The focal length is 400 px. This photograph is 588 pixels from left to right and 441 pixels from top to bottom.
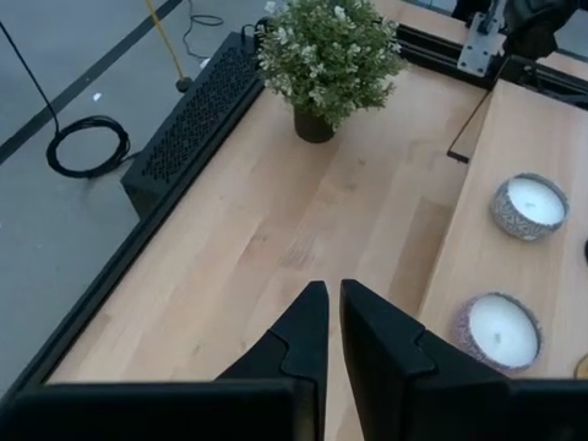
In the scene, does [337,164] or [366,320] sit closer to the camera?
[366,320]

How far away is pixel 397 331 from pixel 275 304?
1.369 ft

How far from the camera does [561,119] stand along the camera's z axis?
468mm

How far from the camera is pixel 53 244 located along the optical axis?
54.66 inches

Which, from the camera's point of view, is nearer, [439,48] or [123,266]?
[123,266]

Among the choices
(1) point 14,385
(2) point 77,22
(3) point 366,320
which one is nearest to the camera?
(3) point 366,320

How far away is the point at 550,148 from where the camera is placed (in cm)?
44.3

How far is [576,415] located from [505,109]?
20.07 inches

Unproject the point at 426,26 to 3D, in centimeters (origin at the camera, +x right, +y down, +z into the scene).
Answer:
(26.7, -39.0, 79.5)

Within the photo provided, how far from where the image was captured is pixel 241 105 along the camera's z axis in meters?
0.628

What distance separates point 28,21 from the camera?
199.3cm

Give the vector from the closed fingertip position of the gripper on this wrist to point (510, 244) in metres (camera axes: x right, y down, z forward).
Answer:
(0.195, 0.003, 0.265)

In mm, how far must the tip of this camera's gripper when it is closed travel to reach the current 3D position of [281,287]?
389

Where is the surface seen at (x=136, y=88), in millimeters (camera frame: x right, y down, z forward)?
(-723, -604, 1817)

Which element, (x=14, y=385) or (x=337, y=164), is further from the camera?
(x=337, y=164)

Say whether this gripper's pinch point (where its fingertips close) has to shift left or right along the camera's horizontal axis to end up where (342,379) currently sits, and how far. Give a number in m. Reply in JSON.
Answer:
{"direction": "right", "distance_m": 0.044}

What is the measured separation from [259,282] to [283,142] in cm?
23.2

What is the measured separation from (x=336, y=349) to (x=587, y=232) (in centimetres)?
28.7

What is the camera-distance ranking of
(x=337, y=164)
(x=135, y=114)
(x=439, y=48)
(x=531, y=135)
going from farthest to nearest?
(x=135, y=114)
(x=439, y=48)
(x=337, y=164)
(x=531, y=135)

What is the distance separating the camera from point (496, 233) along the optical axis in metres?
0.380

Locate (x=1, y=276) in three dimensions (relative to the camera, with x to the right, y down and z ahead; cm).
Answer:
(-98.5, 18.8, 131.9)

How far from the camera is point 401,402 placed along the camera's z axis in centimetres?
6.1

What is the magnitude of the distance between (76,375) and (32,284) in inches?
43.32

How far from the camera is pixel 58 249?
138.1cm

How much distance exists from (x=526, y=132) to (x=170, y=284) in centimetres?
45.3

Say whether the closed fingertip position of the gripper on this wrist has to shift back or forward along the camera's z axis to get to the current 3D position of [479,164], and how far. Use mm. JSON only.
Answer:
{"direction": "forward", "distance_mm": 314}

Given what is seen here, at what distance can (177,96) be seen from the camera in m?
1.809
